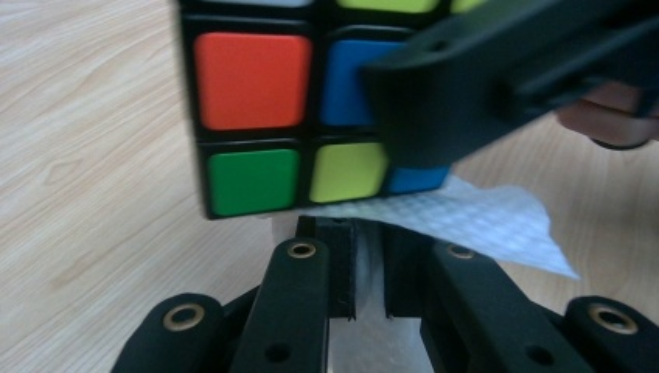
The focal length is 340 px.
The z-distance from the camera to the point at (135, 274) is 16.2 cm.
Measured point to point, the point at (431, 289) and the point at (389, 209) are 2.3 cm apart.
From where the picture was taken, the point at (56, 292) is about 15.3 cm away.
